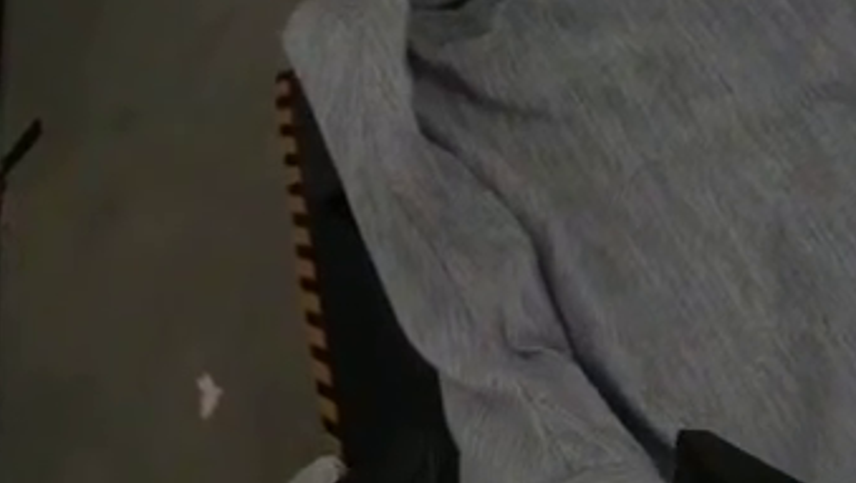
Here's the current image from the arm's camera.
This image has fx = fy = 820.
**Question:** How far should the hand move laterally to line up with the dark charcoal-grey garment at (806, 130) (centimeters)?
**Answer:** right 7.2

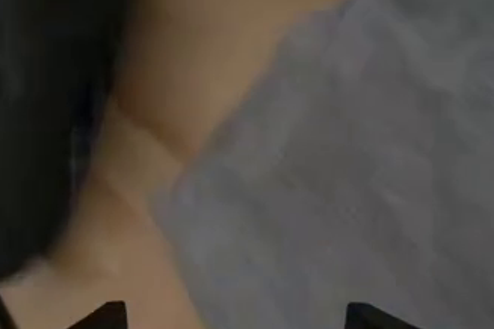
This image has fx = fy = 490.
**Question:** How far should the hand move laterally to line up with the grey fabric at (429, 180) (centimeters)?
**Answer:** right 8.8

